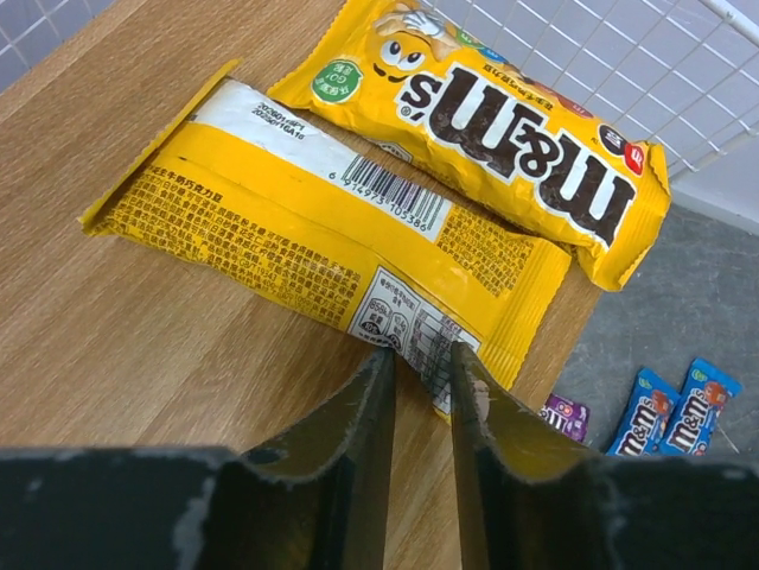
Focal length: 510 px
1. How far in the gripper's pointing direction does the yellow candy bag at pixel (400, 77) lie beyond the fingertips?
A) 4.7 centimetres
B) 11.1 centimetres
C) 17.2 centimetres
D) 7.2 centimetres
D)
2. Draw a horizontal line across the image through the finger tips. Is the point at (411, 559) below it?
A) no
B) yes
B)
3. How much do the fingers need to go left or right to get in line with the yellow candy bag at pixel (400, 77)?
0.6 centimetres to the left
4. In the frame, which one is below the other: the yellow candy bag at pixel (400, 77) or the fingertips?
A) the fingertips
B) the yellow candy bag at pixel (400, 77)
A)
